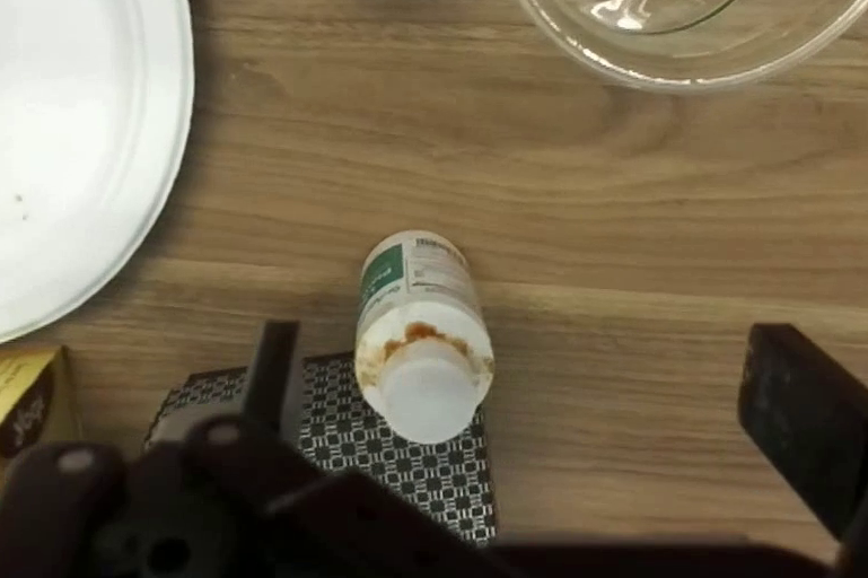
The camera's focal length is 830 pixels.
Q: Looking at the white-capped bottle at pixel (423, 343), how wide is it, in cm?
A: 3.9 cm
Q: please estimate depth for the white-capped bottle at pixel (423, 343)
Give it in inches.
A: 9.1 in
